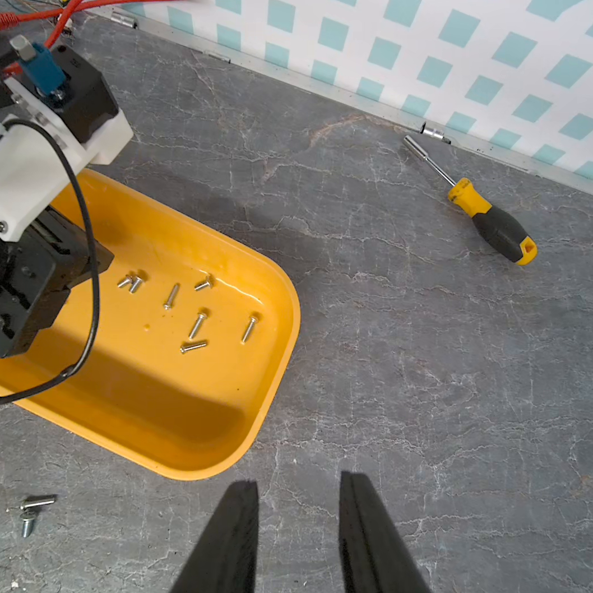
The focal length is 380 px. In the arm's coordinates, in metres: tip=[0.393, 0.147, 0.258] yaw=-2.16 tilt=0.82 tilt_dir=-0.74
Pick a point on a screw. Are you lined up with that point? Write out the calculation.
Screw: at (29, 513)
Where the gripper would land, going straight down: (256, 459)
Error right in the picture ≈ -0.172 m
Error up in the picture ≈ -0.037 m
Picture right, in the arm's axes = (cos(yaw), sin(yaw)) = (cos(-2.16), sin(-2.16)) = (-0.556, -0.831)
Picture up, in the arm's axes = (-sin(yaw), cos(yaw)) = (0.831, -0.556)
Move = error right × picture right + error up × picture up = -0.172 × (-0.556, -0.831) + (-0.037) × (0.831, -0.556) = (0.065, 0.164) m
New position = tip + move = (0.393, 0.147) + (0.065, 0.164) = (0.458, 0.311) m
Length of the move = √(0.065² + 0.164²) = 0.176 m
Lined up (within 0.02 m)? 0.176 ≥ 0.02, so no
